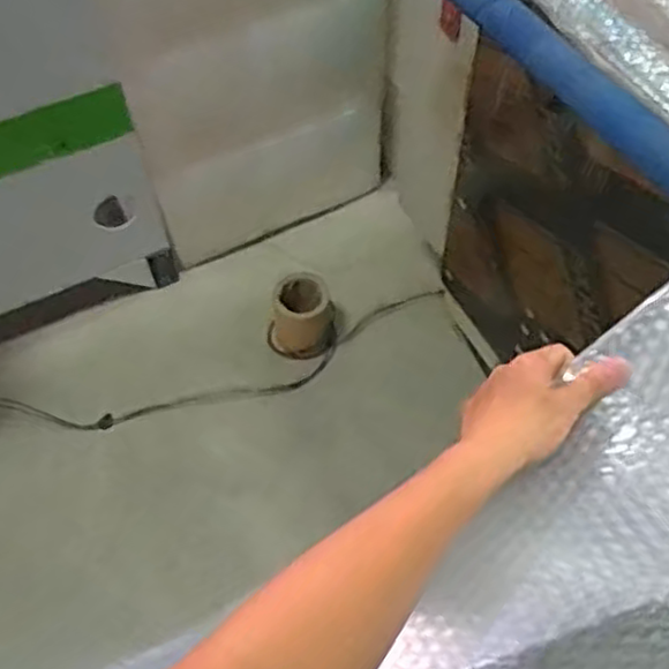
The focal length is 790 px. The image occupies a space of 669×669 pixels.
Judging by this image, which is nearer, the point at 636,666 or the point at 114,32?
the point at 636,666

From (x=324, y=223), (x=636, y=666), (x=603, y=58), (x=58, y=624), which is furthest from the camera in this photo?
(x=324, y=223)

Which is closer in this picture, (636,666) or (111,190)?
(636,666)

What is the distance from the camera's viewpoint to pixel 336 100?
1426 millimetres

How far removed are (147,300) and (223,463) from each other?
0.37 meters

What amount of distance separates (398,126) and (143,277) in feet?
1.85

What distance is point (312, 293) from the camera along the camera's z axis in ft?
4.60

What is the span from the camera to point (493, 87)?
2.995 ft

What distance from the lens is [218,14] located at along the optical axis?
1191mm

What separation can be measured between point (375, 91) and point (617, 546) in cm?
109.2

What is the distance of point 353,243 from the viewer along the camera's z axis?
161.5 cm

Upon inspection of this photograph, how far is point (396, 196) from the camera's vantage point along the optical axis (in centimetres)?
158.1

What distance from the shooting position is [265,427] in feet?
4.66

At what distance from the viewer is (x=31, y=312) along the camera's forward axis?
4.757 ft

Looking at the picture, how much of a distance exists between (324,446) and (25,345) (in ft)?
1.94

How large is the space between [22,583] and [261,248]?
2.449 ft

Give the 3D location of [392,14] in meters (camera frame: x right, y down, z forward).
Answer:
(0.098, -0.540, 1.331)

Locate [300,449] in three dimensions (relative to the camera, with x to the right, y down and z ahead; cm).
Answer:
(-6.1, 20.5, 142.6)

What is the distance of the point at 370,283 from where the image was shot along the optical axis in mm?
1657

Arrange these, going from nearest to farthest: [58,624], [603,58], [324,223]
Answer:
[603,58] → [58,624] → [324,223]

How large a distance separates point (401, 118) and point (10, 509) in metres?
0.98

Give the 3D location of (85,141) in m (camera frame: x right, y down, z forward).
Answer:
(-0.399, -0.310, 1.251)

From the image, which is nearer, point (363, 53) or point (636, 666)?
point (636, 666)
